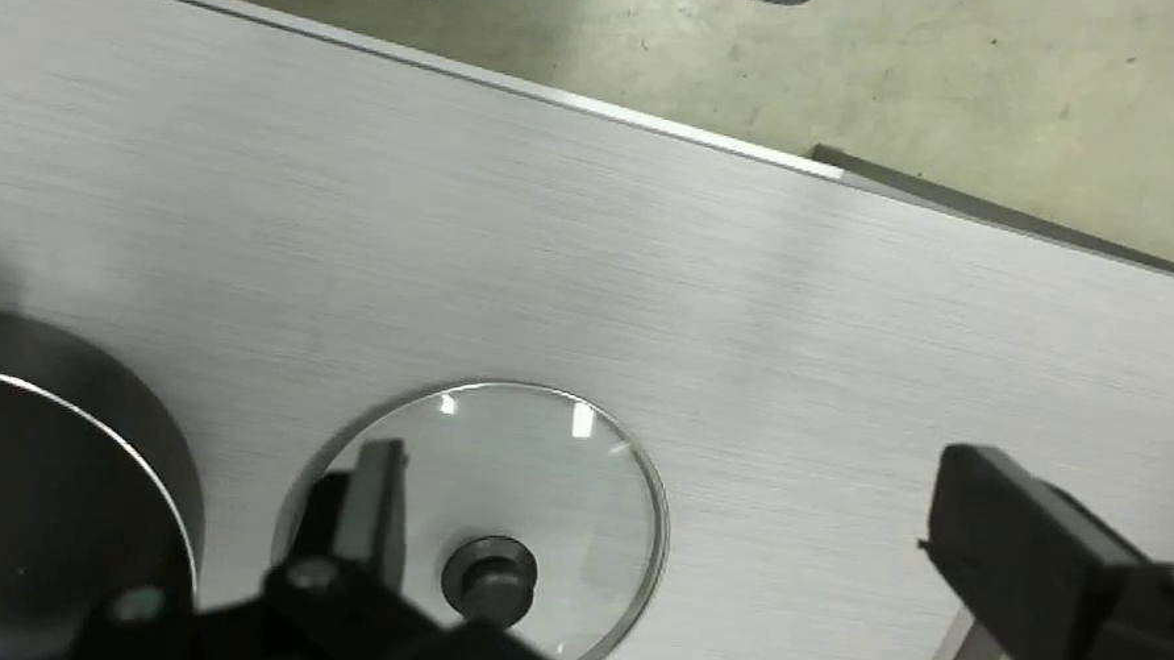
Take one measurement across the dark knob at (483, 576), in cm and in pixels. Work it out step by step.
Physical span ≈ 6.0 cm
Edges: (444, 567), (534, 589)
Span in pixels = √((534 − 444)² + (589 − 567)²) = 93 px
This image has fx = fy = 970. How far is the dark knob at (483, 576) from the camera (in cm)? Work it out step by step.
Depth = focal length × physical span / span in pixels = 970 × 6.0 / 93 = 62.6 cm
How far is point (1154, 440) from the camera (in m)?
0.692
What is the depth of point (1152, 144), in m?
1.645
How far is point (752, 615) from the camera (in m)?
0.690
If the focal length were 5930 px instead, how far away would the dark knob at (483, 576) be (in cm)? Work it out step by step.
Depth = focal length × physical span / span in pixels = 5930 × 6.0 / 93 = 382.6 cm
